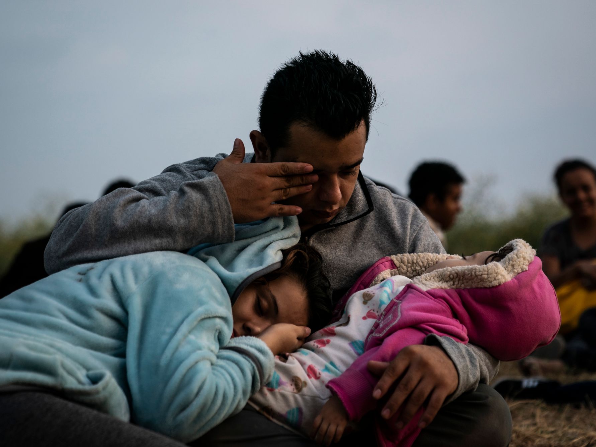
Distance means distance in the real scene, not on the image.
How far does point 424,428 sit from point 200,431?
662 mm

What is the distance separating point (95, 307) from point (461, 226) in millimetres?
8837

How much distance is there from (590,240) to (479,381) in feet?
15.8

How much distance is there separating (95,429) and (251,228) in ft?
3.07

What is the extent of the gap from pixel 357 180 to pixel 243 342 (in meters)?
1.15

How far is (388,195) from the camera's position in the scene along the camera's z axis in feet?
8.68

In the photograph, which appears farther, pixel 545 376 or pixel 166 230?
pixel 545 376

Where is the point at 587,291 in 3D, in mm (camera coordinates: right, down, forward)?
(2516, 595, 5451)

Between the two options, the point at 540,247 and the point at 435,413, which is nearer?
the point at 435,413

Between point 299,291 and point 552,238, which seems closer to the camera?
point 299,291

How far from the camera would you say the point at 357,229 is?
8.31 feet

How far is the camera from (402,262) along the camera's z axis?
2256mm

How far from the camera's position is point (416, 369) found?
163cm

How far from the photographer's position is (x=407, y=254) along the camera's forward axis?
2268 millimetres

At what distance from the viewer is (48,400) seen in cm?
142

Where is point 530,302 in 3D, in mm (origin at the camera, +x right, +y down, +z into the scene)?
(699, 238, 1886)

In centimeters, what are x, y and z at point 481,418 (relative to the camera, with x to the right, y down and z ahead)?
(53, 56, 180)

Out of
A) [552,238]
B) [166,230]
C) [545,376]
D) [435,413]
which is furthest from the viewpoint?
[552,238]

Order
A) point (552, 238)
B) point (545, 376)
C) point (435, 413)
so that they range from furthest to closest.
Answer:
1. point (552, 238)
2. point (545, 376)
3. point (435, 413)

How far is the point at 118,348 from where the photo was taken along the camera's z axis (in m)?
1.64

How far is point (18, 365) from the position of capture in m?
1.44

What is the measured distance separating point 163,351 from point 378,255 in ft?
3.86

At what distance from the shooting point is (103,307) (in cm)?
162
